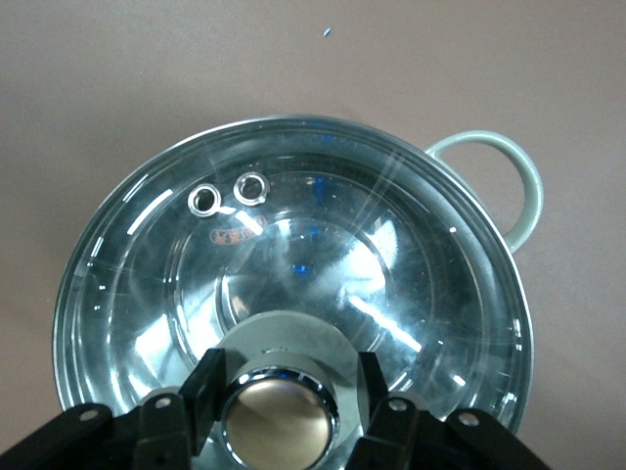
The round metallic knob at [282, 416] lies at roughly 13 centimeters from the camera.
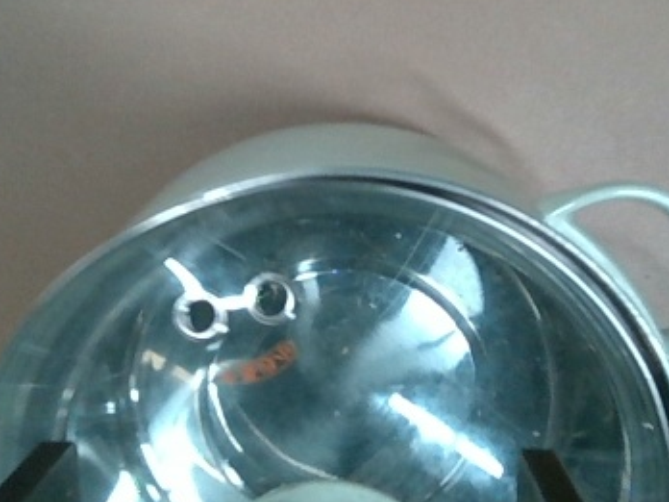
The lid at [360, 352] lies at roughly 33 centimeters from the camera.
